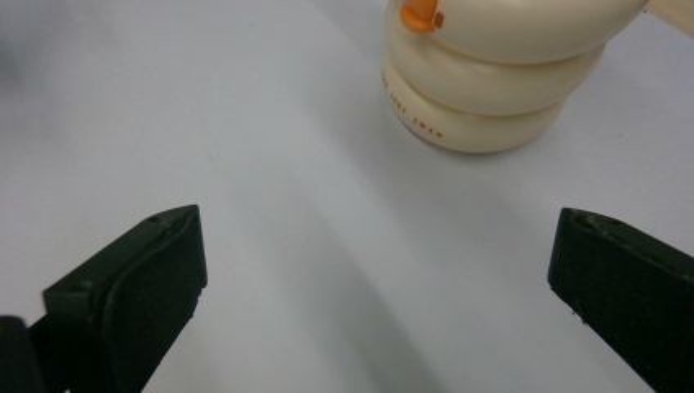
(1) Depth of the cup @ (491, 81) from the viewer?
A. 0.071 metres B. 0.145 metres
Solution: B. 0.145 metres
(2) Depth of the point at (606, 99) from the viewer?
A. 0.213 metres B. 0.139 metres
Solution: A. 0.213 metres
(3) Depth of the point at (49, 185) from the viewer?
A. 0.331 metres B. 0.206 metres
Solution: B. 0.206 metres
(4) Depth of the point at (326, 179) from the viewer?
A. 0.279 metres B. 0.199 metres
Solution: B. 0.199 metres
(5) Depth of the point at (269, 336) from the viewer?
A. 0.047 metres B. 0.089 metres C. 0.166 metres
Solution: C. 0.166 metres
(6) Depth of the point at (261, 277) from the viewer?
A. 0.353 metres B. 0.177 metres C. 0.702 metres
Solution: B. 0.177 metres
